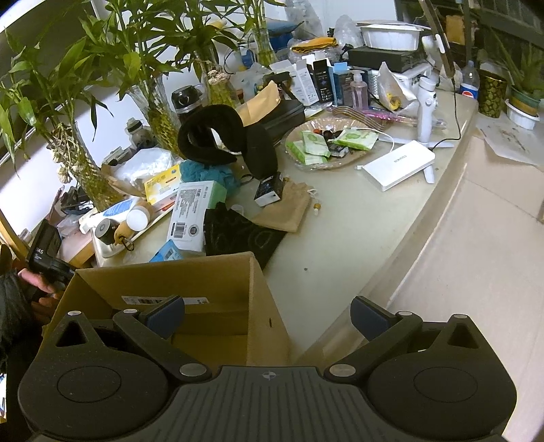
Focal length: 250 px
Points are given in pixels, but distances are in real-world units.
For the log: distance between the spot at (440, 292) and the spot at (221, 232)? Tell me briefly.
Looks like 74.0 cm.
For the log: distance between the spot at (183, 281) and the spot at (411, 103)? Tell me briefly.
Looks like 66.9 cm.
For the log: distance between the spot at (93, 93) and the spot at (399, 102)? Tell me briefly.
Looks like 118.4 cm.
